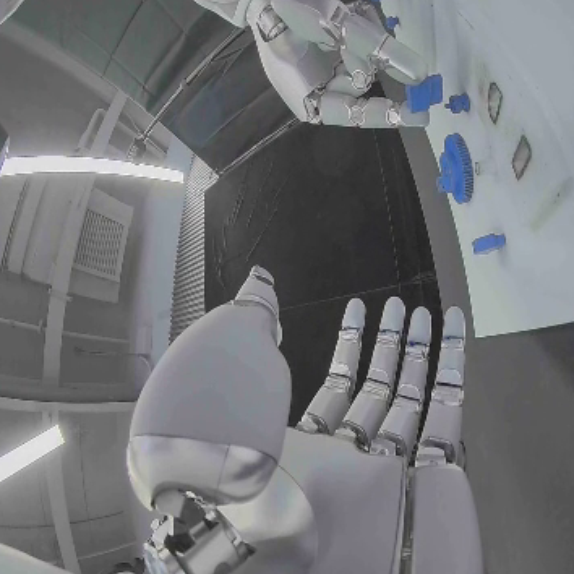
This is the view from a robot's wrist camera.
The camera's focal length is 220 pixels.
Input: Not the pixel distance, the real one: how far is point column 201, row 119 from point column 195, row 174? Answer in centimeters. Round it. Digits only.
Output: 83
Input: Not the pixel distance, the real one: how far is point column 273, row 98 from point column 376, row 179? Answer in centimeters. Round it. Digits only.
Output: 73
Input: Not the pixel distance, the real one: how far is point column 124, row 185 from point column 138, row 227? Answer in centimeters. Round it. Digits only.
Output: 50
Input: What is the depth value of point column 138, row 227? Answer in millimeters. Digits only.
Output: 2084
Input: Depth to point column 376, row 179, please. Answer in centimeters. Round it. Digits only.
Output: 82
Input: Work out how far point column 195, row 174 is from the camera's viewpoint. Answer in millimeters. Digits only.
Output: 1903
